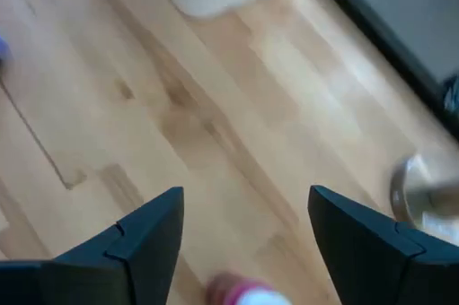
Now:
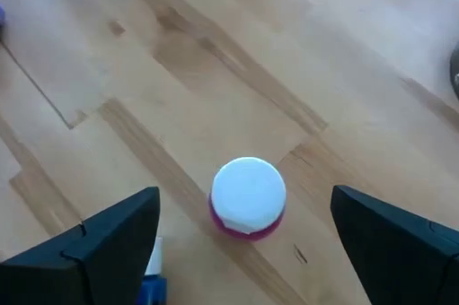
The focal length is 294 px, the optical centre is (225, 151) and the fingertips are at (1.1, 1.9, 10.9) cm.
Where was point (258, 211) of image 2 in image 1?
out of view
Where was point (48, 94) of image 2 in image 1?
[46, 145]
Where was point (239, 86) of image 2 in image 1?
[233, 173]
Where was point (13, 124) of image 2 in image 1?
[3, 172]
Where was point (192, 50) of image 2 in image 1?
[196, 130]
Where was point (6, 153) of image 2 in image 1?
out of view
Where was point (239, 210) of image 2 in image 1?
out of view
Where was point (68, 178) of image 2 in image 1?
[60, 242]
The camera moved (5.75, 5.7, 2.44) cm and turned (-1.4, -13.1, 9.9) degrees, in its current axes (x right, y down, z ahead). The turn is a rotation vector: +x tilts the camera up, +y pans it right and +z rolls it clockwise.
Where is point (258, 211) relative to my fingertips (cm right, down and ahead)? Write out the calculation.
Match in image 1: out of view, so can't triangulate
Depth by eye ≈ 12.1 cm
Right of the camera = (x − centre x) × depth ÷ focal length = (258 − 225) × 12.1 ÷ 294 = 1.4 cm
Down from the camera = (y − centre y) × depth ÷ focal length = (211 − 151) × 12.1 ÷ 294 = 2.5 cm
Offset = (right, down, depth) − fingertips = (1.4, 2.5, 12.1) − (1.1, 1.9, 10.9) = (0.3, 0.6, 1.2) cm
Between the fingers? maybe
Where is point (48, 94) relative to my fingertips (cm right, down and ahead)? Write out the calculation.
Match in image 1: (46, 145)
Lens distortion: small
With the camera's turn undone = (46, 145) rotated by (1.4, 13.1, -9.9) degrees = (129, 161)
Parallax in x = 129 − 48 = 81 px
Pixels from centre = 129 − 225 = -96 px
Depth = (focal length × move right − pixels from centre × move ahead) ÷ parallax = (294 × 5.75 − (-96) × 2.44) ÷ 81 = (1690.5 − (-234.24)) ÷ 81 = 1924.74 ÷ 81 = 23.8 cm
Right of the camera = (x − centre x) × depth ÷ focal length = (48 − 225) × 23.8 ÷ 294 = -14.3 cm
Down from the camera = (y − centre y) × depth ÷ focal length = (94 − 151) × 23.8 ÷ 294 = -4.6 cm
Offset = (right, down, depth) − fingertips = (-14.3, -4.6, 23.8) − (1.1, 1.9, 10.9) = (-15.4, -6.5, 12.9) cm
Between the fingers? no
